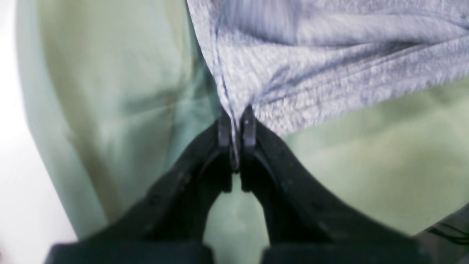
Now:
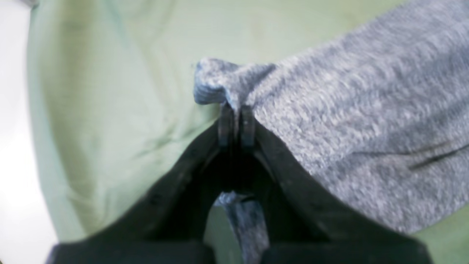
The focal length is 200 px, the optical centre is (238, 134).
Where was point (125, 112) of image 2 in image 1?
[135, 54]
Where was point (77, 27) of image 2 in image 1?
out of view
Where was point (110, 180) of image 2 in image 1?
[115, 124]
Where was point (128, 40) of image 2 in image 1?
out of view
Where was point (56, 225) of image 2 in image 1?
[48, 160]
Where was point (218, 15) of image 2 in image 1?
out of view
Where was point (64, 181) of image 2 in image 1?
[58, 117]
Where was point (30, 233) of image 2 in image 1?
[15, 165]
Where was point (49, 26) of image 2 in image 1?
out of view
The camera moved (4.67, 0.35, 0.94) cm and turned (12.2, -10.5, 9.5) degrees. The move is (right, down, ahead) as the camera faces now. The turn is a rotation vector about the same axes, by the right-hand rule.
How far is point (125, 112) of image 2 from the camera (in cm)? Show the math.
Same point in image 1: (135, 54)
Lens distortion: small
Corrected for the turn = (135, 54) rotated by (-12.2, 10.5, -9.5) degrees = (175, 117)
Parallax in x = 175 − 125 = 50 px
Pixels from centre = 175 − 238 = -63 px
Depth = (focal length × move right − pixels from centre × move ahead) / parallax = (200 × 4.67 − (-63) × 0.94) / 50 = (934 − (-59.22)) / 50 = 993.22 / 50 = 19.9 cm
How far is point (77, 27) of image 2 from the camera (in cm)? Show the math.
Same point in image 1: out of view, so can't triangulate
Depth ≈ 22.2 cm
